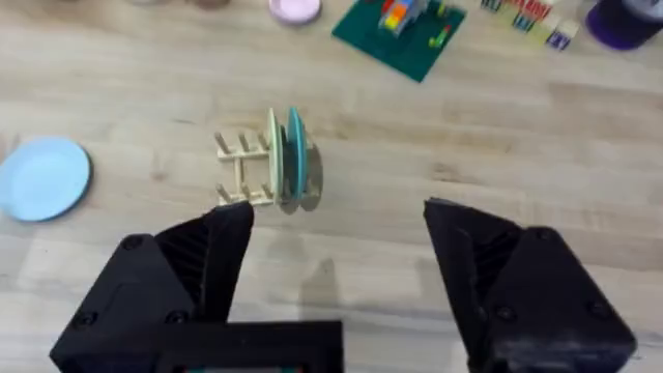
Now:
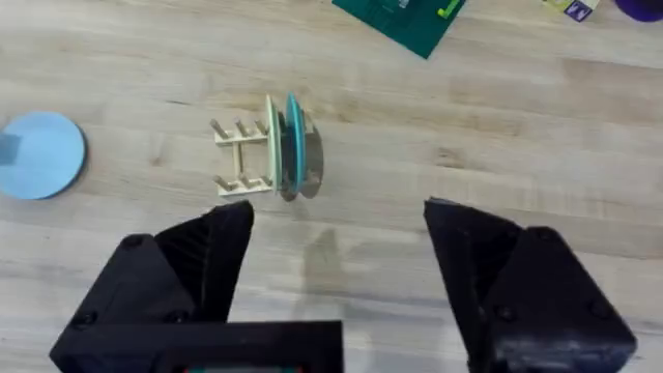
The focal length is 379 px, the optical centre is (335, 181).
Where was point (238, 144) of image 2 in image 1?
[240, 160]
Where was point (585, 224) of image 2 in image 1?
[582, 236]
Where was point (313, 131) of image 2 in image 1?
[313, 147]
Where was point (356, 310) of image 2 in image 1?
[356, 323]
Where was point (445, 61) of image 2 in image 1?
[438, 85]
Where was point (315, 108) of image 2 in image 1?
[315, 127]
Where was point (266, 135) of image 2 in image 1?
[268, 149]
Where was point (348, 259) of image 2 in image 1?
[347, 271]
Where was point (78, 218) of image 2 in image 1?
[79, 231]
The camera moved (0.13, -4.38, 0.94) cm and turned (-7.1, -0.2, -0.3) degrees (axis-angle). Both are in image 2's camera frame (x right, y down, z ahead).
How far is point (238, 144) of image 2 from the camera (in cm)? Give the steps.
Match in image 1: (240, 160)
Lens distortion: small
Corrected for the turn = (240, 160) rotated by (7.1, 0.2, 0.3) degrees = (240, 112)
Parallax in y = 112 - 144 = -32 px
Pixels from centre = 112 - 181 = -69 px
Depth = (focal length × move down - pixels from centre × move ahead) / parallax = (379 × (-4.38) - (-69) × 0.94) / (-32) = (-1660.02 - (-64.86)) / (-32) = -1595.16 / (-32) = 49.8 cm
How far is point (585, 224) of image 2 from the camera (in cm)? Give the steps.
Match in image 1: (582, 236)
Lens distortion: small
Corrected for the turn = (582, 236) rotated by (7.1, 0.2, 0.3) degrees = (581, 190)
Parallax in y = 190 - 224 = -34 px
Pixels from centre = 190 - 181 = 9 px
Depth = (focal length × move down - pixels from centre × move ahead) / parallax = (379 × (-4.38) - 9 × 0.94) / (-34) = (-1660.02 - 8.46) / (-34) = -1668.48 / (-34) = 49.1 cm
